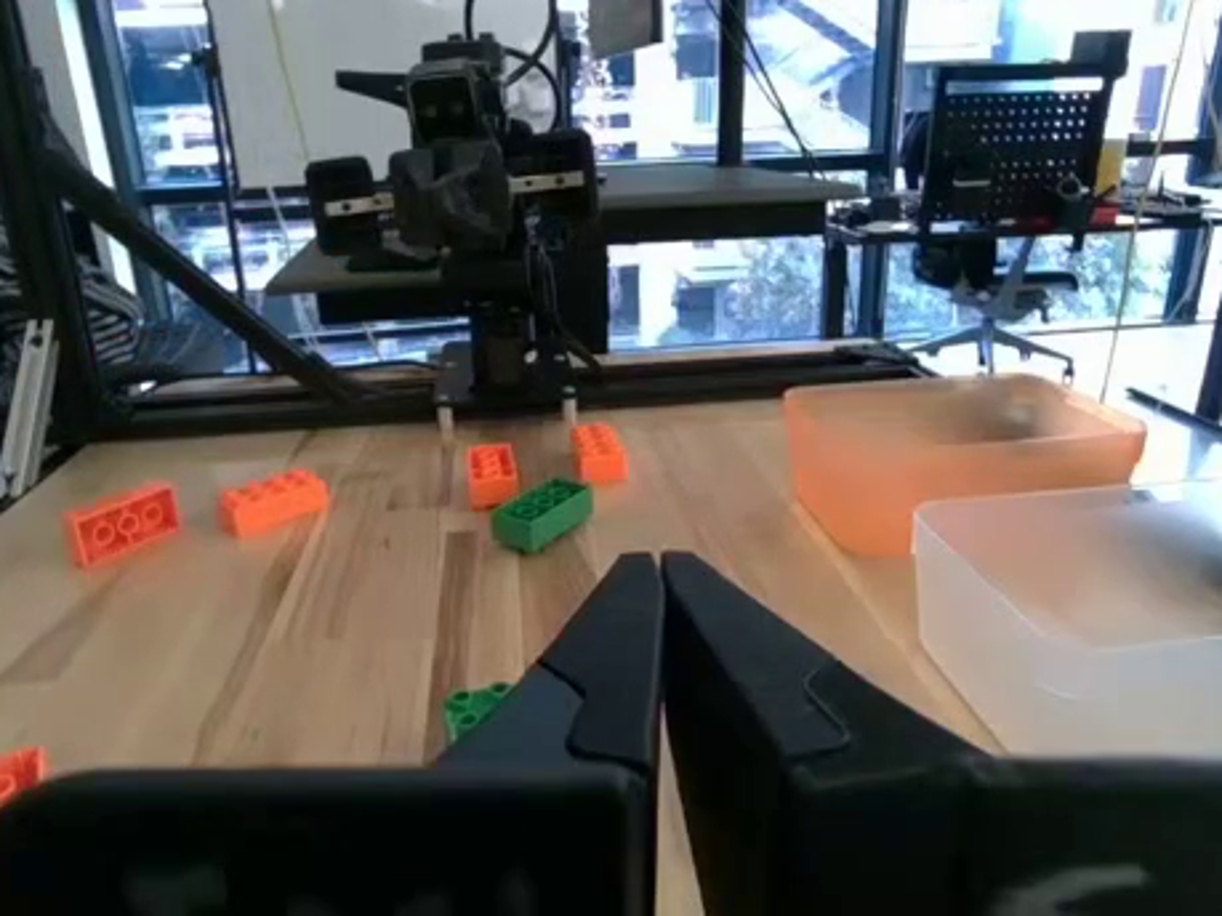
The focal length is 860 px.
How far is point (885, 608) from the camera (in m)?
0.448
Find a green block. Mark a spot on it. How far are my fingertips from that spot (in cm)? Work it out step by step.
Where the fingertips would meet: pixel (665, 584), depth ≈ 10.9 cm
Green block: pixel (549, 512), depth ≈ 52.0 cm
Forward = object depth - fingertip depth = 52.0 - 10.9 = 41.1 cm
Right of the fingertips ≈ -3.0 cm
Down from the fingertips ≈ 2.7 cm
Distance = sqrt(forward^2 + right^2 + down^2) = sqrt(41.1^2 + (-3.0)^2 + 2.7^2) = 41.3 cm
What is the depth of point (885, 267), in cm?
339.9
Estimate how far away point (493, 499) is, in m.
0.577
